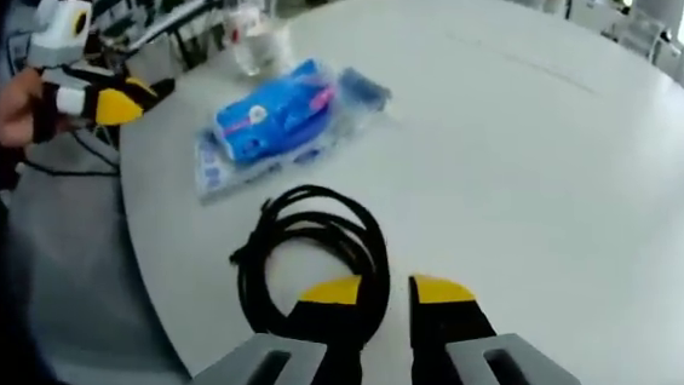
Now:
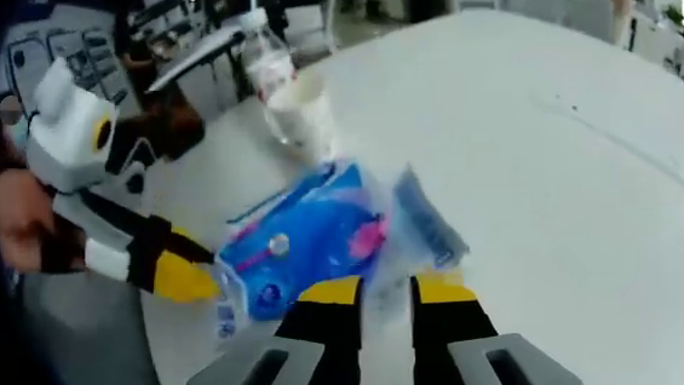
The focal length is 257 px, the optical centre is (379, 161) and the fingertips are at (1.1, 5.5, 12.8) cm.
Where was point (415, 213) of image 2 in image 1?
[353, 84]
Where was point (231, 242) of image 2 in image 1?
[221, 113]
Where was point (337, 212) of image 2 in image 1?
[298, 89]
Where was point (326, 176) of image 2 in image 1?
[288, 78]
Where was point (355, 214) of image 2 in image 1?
[311, 89]
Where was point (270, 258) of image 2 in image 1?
[251, 123]
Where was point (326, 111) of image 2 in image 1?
[288, 37]
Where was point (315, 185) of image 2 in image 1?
[282, 80]
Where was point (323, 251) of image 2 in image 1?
[290, 112]
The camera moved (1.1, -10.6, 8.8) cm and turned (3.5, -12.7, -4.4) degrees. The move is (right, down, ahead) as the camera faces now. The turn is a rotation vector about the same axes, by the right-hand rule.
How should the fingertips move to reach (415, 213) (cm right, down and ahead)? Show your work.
Match in image 1: (353, 84)
Lens distortion: small
Without the rotation = (353, 84) rotated by (-3.5, 12.7, 4.4) degrees = (415, 101)
Parallax in y = 101 − 213 = -112 px
Pixels from centre = 101 − 161 = -60 px
Depth = (focal length × move down − pixels from centre × move ahead) ÷ parallax = (257 × (-10.6) − (-60) × 8.8) ÷ (-112) = (-2724.2 − (-528)) ÷ (-112) = -2196.2 ÷ (-112) = 19.6 cm
Right of the camera ≈ 2.9 cm
Down from the camera ≈ 4.1 cm
From the fingertips = (right, down, depth) − fingertips = (2.9, 4.1, 19.6) − (1.1, 5.5, 12.8) = (1.8, -1.4, 6.8) cm
Would closing now pinch that exact spot? no
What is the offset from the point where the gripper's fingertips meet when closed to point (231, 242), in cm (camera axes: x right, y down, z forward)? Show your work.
Match in image 1: (221, 113)
Lens distortion: too large to triangulate
Depth ≈ 16.6 cm
Right of the camera ≈ -11.3 cm
Down from the camera ≈ 6.2 cm
From the fingertips = (right, down, depth) − fingertips = (-11.3, 6.2, 16.6) − (1.1, 5.5, 12.8) = (-12.4, 0.7, 3.8) cm
Would closing now pinch that exact spot? no
